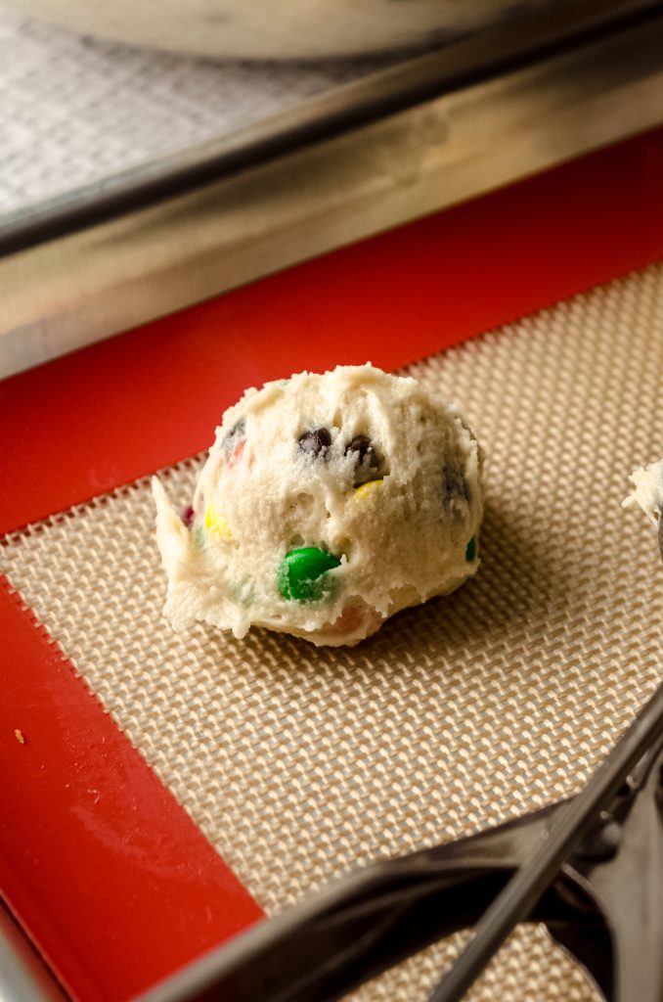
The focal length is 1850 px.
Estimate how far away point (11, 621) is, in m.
0.311
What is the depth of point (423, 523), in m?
0.303
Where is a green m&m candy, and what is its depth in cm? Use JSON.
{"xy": [306, 574], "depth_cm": 29.8}
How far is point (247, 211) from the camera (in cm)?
39.3
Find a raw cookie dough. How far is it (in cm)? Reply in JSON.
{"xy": [327, 509], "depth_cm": 29.7}
